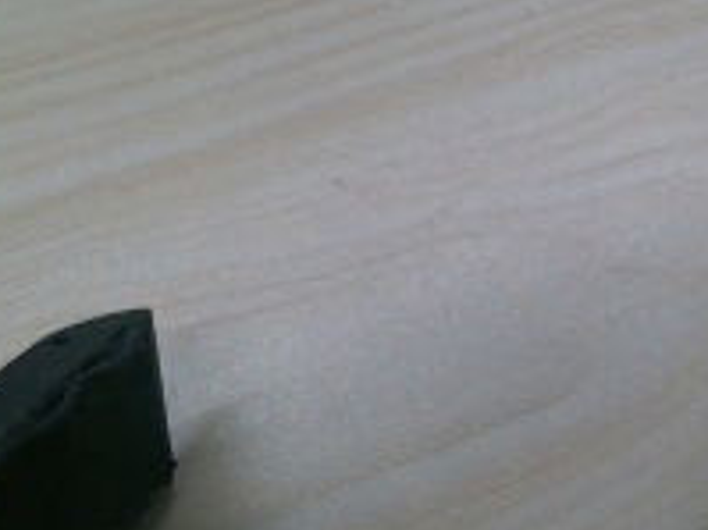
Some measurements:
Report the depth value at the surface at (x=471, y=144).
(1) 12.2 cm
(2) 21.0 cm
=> (1) 12.2 cm
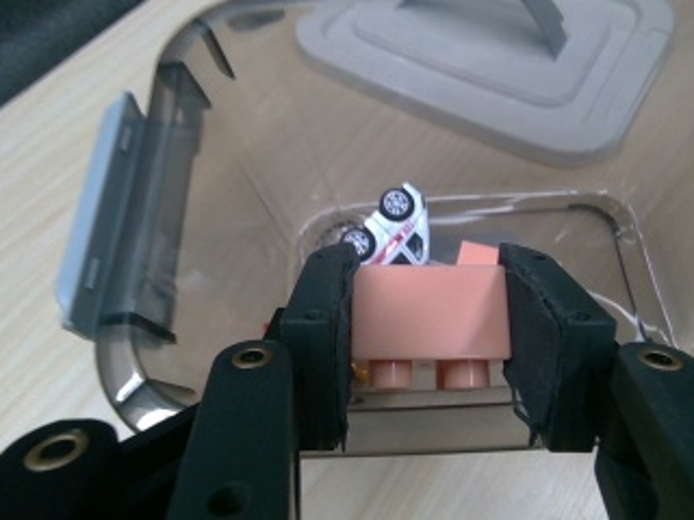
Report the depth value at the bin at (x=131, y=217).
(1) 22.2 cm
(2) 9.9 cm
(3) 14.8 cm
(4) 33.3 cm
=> (3) 14.8 cm
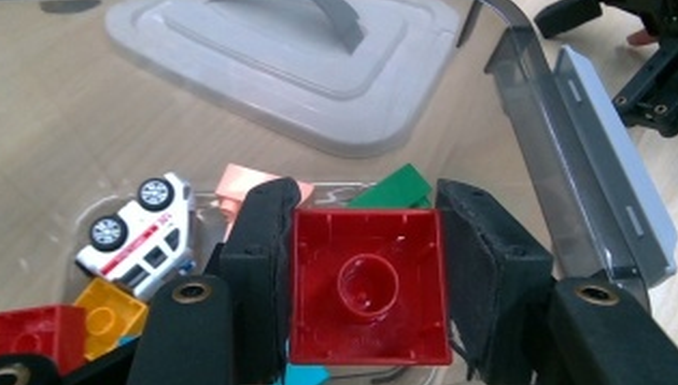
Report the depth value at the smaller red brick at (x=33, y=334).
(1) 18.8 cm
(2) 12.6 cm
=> (1) 18.8 cm
